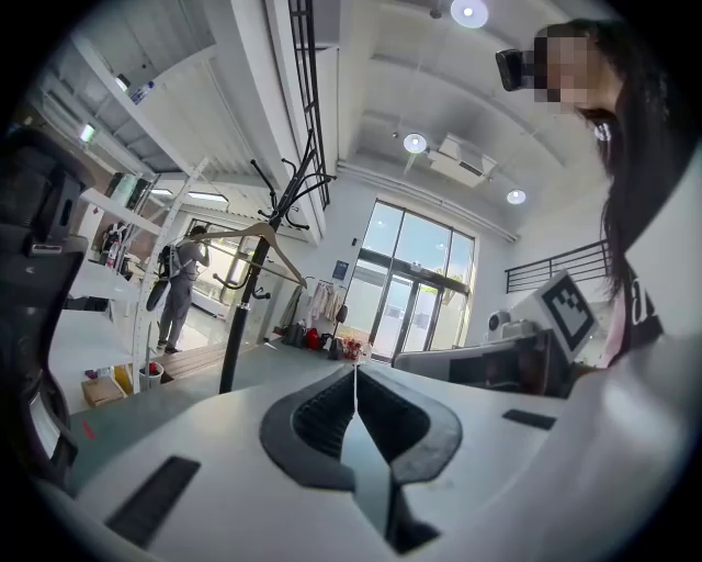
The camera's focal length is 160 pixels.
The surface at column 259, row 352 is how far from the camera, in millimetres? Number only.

2447

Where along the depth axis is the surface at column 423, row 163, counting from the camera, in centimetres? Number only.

393.0

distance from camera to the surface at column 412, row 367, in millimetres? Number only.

128

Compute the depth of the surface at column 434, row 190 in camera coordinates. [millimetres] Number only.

4173

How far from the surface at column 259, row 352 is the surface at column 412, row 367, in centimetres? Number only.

304.7

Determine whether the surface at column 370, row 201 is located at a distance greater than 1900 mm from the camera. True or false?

true

